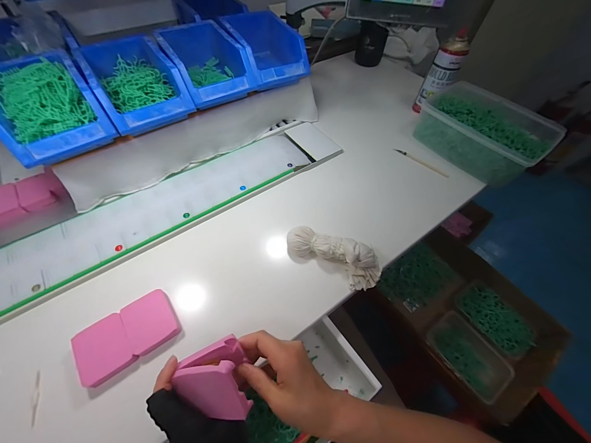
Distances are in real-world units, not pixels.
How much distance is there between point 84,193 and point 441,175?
709mm

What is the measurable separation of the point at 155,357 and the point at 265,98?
493 millimetres

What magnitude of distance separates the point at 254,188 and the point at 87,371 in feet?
1.172

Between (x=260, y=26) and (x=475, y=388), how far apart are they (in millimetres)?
932

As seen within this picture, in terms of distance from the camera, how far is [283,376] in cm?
25.7

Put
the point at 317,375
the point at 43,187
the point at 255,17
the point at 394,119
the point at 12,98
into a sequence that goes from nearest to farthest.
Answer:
the point at 317,375
the point at 12,98
the point at 43,187
the point at 255,17
the point at 394,119

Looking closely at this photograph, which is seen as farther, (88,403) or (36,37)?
(36,37)

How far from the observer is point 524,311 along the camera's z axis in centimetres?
58.1

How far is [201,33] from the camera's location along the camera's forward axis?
1.652ft

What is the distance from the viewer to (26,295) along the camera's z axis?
0.362 m

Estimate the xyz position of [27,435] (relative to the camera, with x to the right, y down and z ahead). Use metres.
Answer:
(-0.305, 0.245, 0.284)

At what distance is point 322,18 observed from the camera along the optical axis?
0.861 m

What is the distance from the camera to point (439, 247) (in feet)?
2.314

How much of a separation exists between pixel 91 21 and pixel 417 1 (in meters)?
0.674

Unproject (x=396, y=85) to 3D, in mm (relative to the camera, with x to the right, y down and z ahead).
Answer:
(310, -417, 762)

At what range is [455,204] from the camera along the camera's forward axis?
54.8 cm

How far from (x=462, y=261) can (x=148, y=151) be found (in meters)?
0.783

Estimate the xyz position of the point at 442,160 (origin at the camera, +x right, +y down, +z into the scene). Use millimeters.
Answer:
(334, -138, 565)

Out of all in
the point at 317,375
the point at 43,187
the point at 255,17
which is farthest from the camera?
the point at 255,17

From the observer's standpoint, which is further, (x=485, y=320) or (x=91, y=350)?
(x=485, y=320)

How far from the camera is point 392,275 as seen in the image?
67.2 centimetres

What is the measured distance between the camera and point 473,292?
2.099 ft
